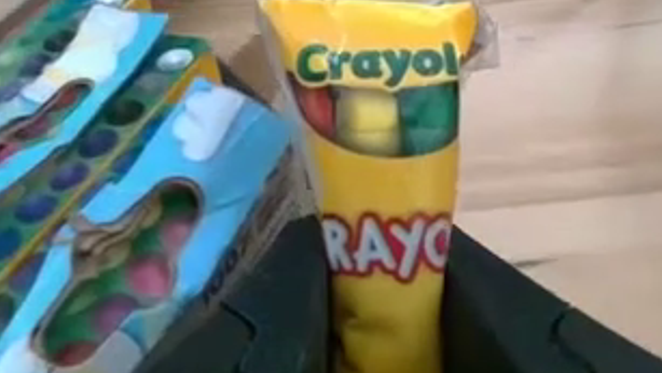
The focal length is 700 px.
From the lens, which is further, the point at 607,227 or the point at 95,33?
the point at 607,227

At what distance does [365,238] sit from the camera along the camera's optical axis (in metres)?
0.08

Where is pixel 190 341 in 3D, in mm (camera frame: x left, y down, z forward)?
(14, 15, 68)

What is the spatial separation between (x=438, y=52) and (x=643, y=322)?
12.4 cm

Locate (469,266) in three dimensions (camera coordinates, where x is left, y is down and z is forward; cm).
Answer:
(-1.7, 1.0, 8.7)

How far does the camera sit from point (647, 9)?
277 millimetres

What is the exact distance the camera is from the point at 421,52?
8.2 cm

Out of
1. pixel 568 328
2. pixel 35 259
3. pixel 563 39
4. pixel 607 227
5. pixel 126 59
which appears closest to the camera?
pixel 568 328

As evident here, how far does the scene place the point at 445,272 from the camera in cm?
8.7

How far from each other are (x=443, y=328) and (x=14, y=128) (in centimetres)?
7.6

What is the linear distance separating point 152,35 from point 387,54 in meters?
0.06

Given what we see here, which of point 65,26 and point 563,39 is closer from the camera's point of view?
point 65,26

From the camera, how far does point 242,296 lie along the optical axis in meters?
0.08

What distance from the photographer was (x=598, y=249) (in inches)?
7.58

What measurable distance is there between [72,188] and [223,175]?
0.02 meters

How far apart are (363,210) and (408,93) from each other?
1.5 cm

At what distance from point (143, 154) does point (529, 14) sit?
0.721 feet

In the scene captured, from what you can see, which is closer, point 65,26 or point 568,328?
point 568,328

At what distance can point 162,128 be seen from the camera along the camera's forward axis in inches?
4.17

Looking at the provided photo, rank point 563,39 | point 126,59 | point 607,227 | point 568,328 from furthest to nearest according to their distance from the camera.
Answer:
point 563,39 > point 607,227 > point 126,59 > point 568,328

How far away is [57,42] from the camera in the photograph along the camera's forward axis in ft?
0.43

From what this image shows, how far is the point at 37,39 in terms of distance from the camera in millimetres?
133

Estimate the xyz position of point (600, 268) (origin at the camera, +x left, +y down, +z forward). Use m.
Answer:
(-0.071, 0.021, 0.188)
